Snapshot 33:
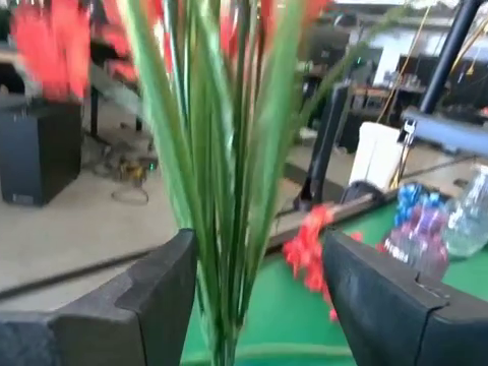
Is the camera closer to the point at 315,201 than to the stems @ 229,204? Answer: Nope.
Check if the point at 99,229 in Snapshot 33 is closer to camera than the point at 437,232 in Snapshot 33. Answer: Nope.
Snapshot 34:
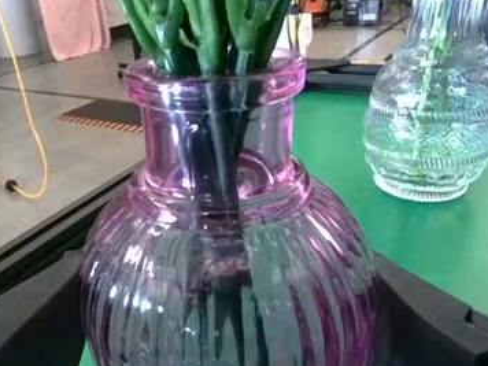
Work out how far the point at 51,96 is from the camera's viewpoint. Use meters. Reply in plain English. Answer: 3.827 m.
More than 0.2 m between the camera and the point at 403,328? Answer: Nope.
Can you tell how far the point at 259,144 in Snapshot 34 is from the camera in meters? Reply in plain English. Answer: I'd say 0.072 m.
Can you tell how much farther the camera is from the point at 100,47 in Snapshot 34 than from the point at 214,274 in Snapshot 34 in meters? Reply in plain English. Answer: Around 5.539 m, I think.
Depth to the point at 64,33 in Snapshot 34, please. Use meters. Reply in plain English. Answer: 5.263 m, roughly.
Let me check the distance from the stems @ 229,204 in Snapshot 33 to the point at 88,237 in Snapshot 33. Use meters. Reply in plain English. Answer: 1.956 m or so.
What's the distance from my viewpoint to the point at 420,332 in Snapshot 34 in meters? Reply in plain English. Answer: I'd say 0.076 m.
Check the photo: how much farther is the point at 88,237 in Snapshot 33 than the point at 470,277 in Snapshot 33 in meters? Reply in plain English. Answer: Approximately 1.375 m.
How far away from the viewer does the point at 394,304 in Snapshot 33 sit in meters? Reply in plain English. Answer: Looks like 0.067 m.
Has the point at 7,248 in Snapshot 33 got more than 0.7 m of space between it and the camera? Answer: Yep.
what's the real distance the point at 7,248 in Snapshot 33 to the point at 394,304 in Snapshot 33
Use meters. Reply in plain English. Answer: ~2.014 m
